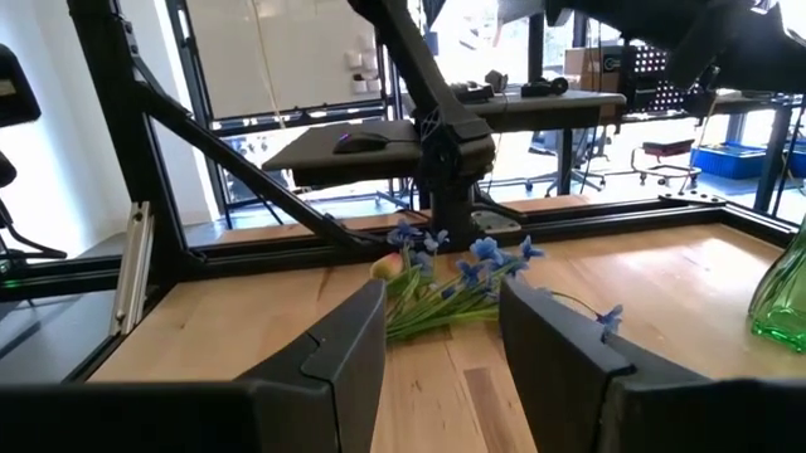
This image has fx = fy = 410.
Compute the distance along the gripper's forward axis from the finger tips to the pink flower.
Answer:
300 millimetres
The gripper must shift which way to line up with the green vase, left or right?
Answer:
right
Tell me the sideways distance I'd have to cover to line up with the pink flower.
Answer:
left 37 millimetres
